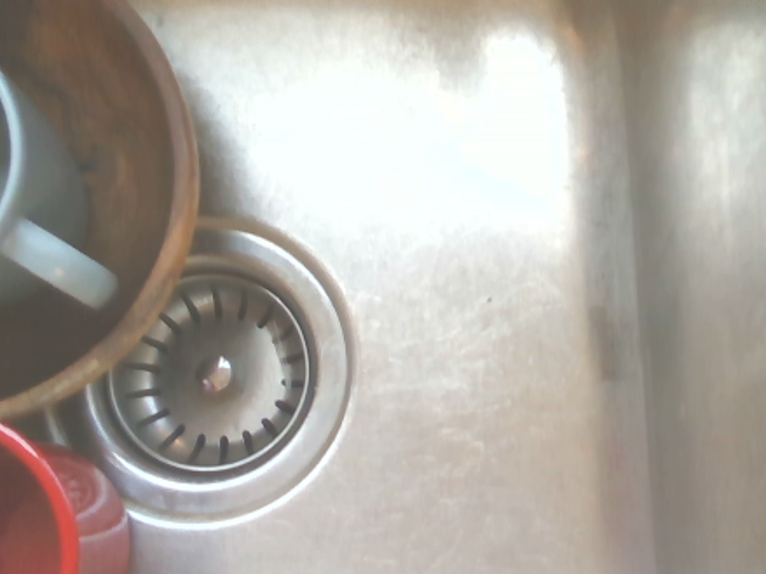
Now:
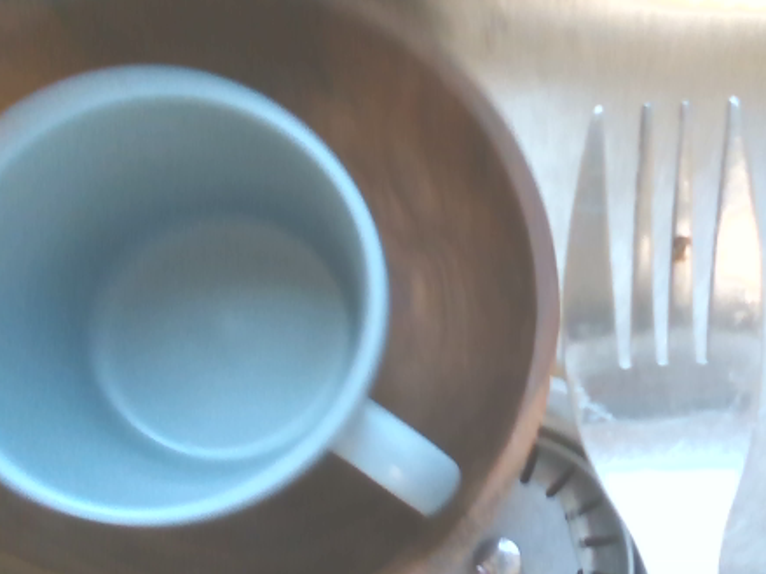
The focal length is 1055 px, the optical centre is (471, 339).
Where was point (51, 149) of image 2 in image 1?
out of view
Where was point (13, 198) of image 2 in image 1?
out of view
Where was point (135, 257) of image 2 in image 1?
out of view
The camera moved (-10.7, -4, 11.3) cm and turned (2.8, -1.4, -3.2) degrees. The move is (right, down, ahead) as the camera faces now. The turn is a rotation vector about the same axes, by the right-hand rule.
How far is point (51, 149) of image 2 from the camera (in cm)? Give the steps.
In image 1: out of view, so can't triangulate
Estimated depth ≈ 22.4 cm
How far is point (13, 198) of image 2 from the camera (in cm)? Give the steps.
In image 1: out of view, so can't triangulate
Estimated depth ≈ 22.5 cm
